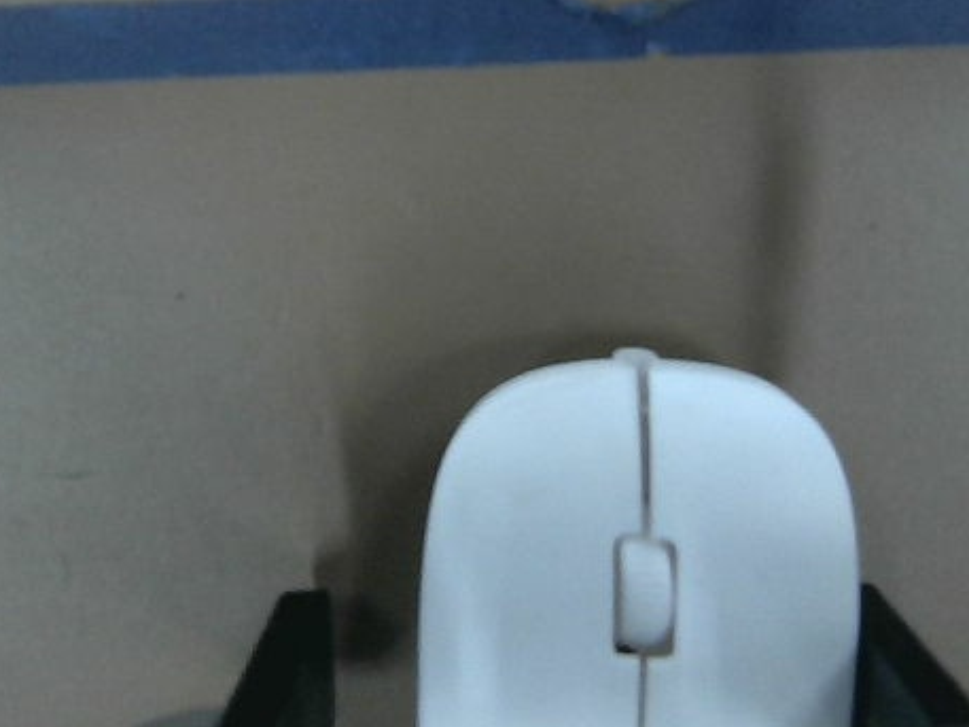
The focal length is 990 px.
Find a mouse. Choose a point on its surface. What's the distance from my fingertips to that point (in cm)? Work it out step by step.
Where the fingertips would meet: pixel (573, 624), depth: about 16.0 cm
Mouse: pixel (639, 560), depth: about 12.5 cm
Ahead = object depth - fingertip depth = 12.5 - 16.0 = -3.5 cm
Right of the fingertips: about 0.6 cm
Down from the fingertips: about -2.1 cm
Straight-line distance = sqrt(ahead^2 + right^2 + down^2) = sqrt((-3.5)^2 + 0.6^2 + (-2.1)^2) = 4.1 cm
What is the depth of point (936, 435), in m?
0.144
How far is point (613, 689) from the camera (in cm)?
12.7
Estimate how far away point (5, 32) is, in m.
0.128
